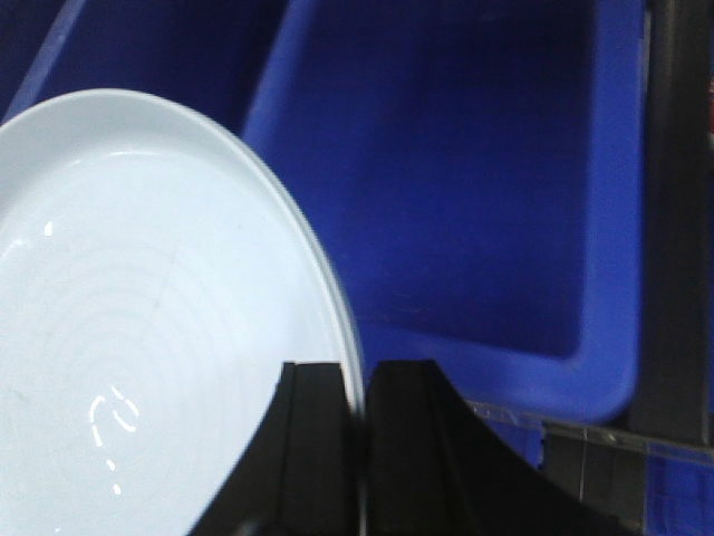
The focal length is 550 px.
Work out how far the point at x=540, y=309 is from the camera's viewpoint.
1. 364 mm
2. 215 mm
1.
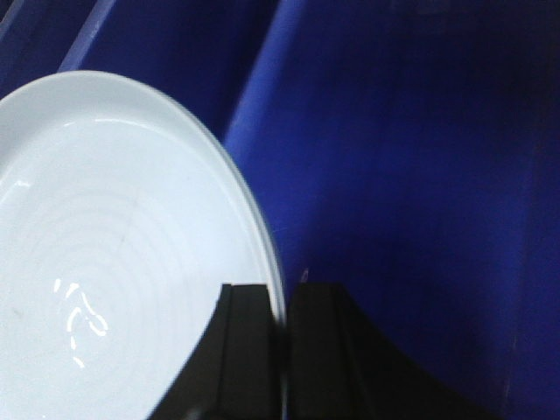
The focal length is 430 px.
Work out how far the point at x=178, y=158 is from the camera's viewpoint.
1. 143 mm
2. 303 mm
1.
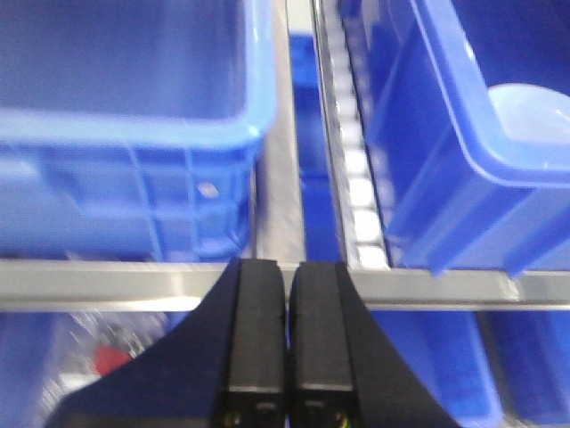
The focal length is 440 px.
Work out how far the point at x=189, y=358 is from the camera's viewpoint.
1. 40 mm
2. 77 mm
2.
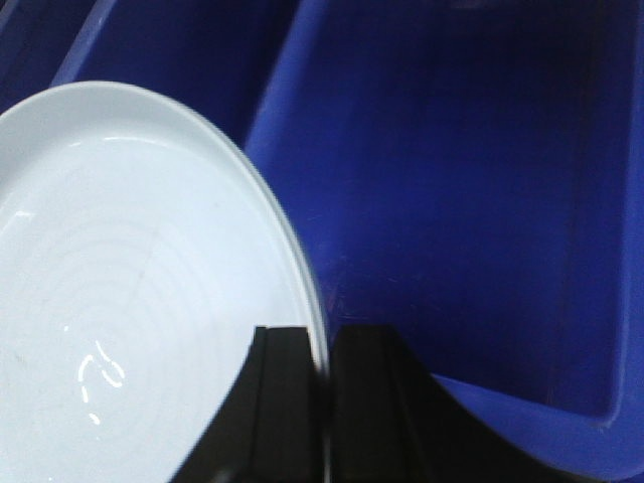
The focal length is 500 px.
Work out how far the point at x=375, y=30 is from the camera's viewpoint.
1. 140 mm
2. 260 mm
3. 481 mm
3.
